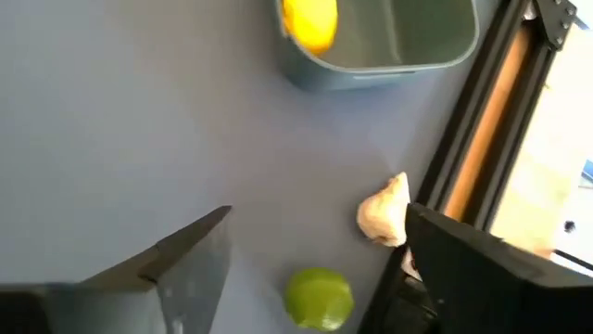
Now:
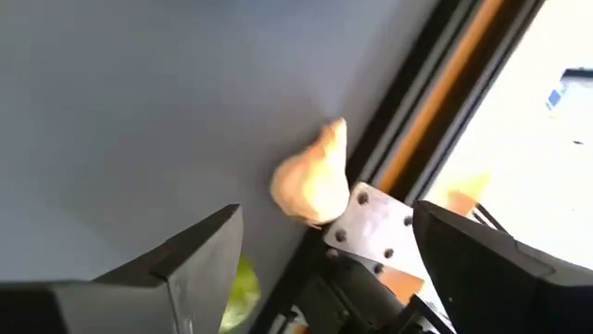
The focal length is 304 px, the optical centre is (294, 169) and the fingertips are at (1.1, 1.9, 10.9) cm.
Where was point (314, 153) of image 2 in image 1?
[385, 191]
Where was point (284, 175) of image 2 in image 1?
[365, 206]
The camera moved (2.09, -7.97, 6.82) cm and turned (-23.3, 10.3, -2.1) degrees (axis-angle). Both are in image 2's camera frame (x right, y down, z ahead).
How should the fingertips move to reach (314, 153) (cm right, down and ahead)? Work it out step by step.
Same point in image 1: (385, 191)
Lens distortion: small
Corrected for the turn = (385, 191) rotated by (23.3, -10.3, 2.1) degrees = (332, 67)
Parallax in y = 67 - 153 = -86 px
Pixels from centre = 67 - 169 = -102 px
Depth = (focal length · move down - pixels from centre · move ahead) / parallax = (304 · (-7.97) - (-102) · 6.82) / (-86) = (-2422.88 - (-695.64)) / (-86) = -1727.24 / (-86) = 20.1 cm
Right of the camera = (x - centre x) · depth / focal length = (314 - 294) · 20.1 / 304 = 1.3 cm
Down from the camera = (y - centre y) · depth / focal length = (153 - 169) · 20.1 / 304 = -1.1 cm
From the fingertips = (right, down, depth) - fingertips = (1.3, -1.1, 20.1) - (1.1, 1.9, 10.9) = (0.2, -3.0, 9.2) cm
Between the fingers? no
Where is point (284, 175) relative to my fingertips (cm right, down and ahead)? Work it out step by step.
Same point in image 1: (365, 206)
Lens distortion: small
Corrected for the turn = (365, 206) rotated by (23.3, -10.3, 2.1) degrees = (311, 82)
Parallax in y = 82 - 175 = -93 px
Pixels from centre = 82 - 169 = -87 px
Depth = (focal length · move down - pixels from centre · move ahead) / parallax = (304 · (-7.97) - (-87) · 6.82) / (-93) = (-2422.88 - (-593.34)) / (-93) = -1829.54 / (-93) = 19.7 cm
Right of the camera = (x - centre x) · depth / focal length = (284 - 294) · 19.7 / 304 = -0.6 cm
Down from the camera = (y - centre y) · depth / focal length = (175 - 169) · 19.7 / 304 = 0.4 cm
From the fingertips = (right, down, depth) - fingertips = (-0.6, 0.4, 19.7) - (1.1, 1.9, 10.9) = (-1.7, -1.5, 8.8) cm
Between the fingers? no
